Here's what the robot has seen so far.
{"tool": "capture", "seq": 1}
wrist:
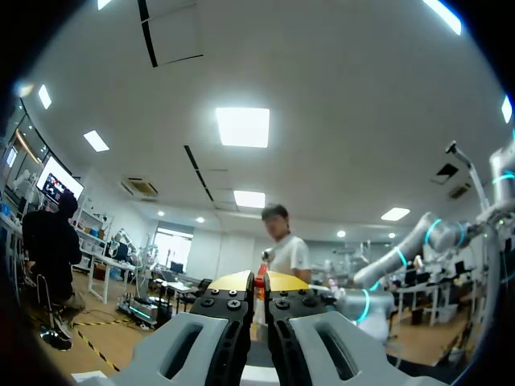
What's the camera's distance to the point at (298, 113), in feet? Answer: Close to 5.4 feet.
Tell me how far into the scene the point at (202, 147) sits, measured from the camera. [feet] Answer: Depth: 7.4 feet.
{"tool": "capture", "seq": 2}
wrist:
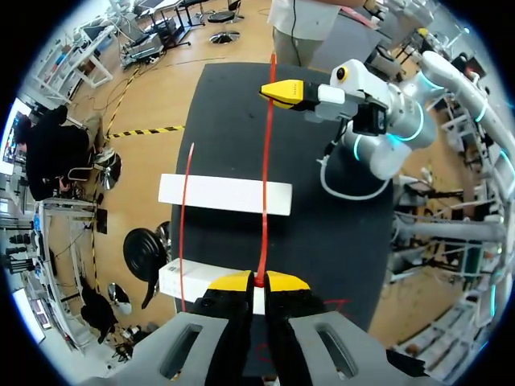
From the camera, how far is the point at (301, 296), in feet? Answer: It's 0.2 feet away.
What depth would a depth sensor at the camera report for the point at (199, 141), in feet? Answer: Roughly 1.5 feet from the viewpoint.
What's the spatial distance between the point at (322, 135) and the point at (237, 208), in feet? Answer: Estimated: 1.1 feet.
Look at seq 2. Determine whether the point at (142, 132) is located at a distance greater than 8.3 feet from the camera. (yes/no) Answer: no
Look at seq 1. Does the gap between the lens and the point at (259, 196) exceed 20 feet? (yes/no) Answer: no
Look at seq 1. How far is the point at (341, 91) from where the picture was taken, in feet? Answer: Roughly 4.3 feet.
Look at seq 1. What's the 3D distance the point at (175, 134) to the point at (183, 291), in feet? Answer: Close to 6.9 feet.
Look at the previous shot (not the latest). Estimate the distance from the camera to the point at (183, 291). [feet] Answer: The depth is 6.0 feet.
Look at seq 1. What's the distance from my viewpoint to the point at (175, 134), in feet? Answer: The point at (175, 134) sits about 6.5 feet away.
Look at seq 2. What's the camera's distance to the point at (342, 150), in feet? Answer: Approximately 1.5 feet.
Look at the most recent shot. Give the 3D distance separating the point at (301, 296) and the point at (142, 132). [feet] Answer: My estimate is 5.7 feet.
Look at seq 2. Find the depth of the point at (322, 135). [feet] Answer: That's 1.5 feet.
